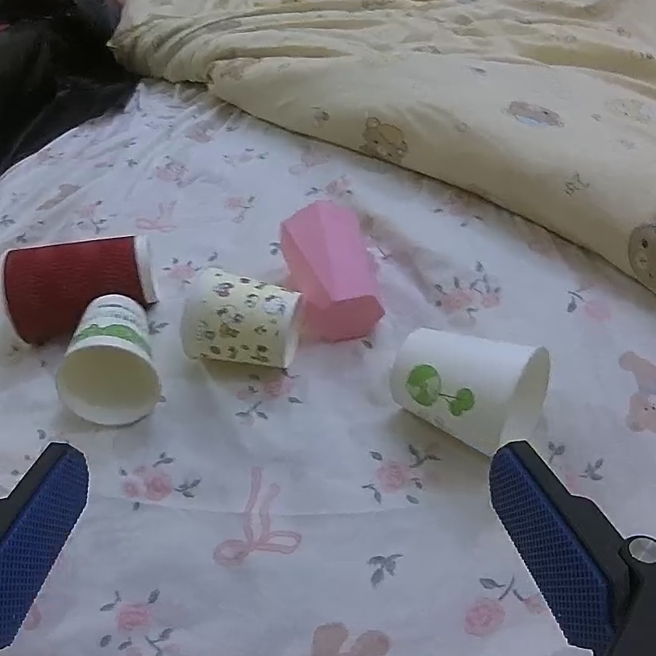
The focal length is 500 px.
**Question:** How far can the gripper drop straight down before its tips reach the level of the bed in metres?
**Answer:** approx. 0.159 meters

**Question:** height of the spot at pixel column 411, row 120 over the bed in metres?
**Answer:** approx. 0.069 meters

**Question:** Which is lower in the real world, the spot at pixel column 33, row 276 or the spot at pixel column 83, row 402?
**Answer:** the spot at pixel column 83, row 402

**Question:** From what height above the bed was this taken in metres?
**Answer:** approx. 0.276 meters

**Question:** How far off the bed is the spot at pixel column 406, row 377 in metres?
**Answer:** approx. 0.037 meters

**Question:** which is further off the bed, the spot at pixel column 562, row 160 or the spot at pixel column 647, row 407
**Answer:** the spot at pixel column 562, row 160

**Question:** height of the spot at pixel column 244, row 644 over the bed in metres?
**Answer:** approx. 0.000 meters

